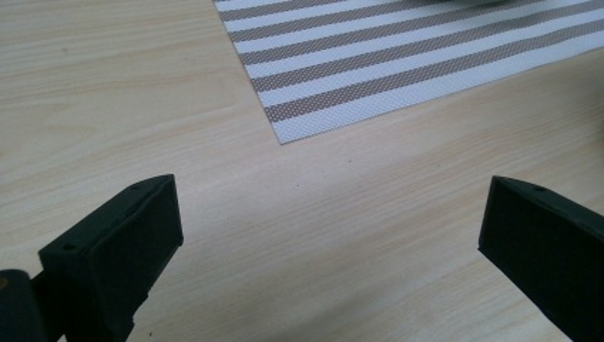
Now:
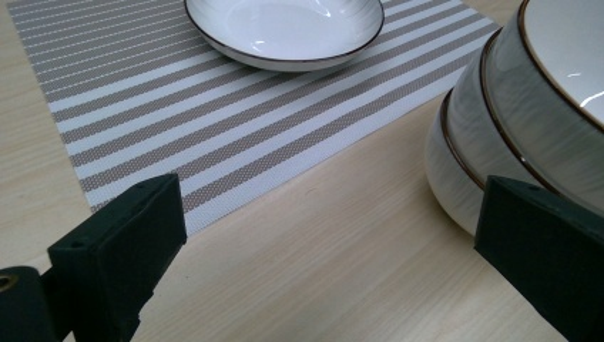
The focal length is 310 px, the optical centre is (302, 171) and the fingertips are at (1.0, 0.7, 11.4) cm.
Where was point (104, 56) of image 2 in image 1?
out of view
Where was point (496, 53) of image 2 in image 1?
out of view
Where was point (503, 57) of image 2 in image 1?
out of view
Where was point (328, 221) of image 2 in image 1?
[499, 140]
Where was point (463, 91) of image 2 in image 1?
out of view
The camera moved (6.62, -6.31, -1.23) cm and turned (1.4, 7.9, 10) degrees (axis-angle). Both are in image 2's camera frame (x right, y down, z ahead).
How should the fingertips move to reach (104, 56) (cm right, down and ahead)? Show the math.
Match in image 1: out of view, so can't triangulate
Depth by eye ≈ 26.4 cm
Right of the camera ≈ -17.0 cm
Down from the camera ≈ -9.9 cm
From the fingertips = (right, down, depth) - fingertips = (-17.0, -9.9, 26.4) - (1.0, 0.7, 11.4) = (-18.0, -10.6, 15.0) cm
Between the fingers? no
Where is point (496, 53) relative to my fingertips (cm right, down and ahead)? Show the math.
Match in image 1: out of view, so can't triangulate
Depth by eye ≈ 13.6 cm
Right of the camera = (x - centre x) · depth / focal length = (496 - 302) · 13.6 / 310 = 8.5 cm
Down from the camera = (y - centre y) · depth / focal length = (53 - 171) · 13.6 / 310 = -5.2 cm
From the fingertips = (right, down, depth) - fingertips = (8.5, -5.2, 13.6) - (1.0, 0.7, 11.4) = (7.5, -5.9, 2.2) cm
Between the fingers? no
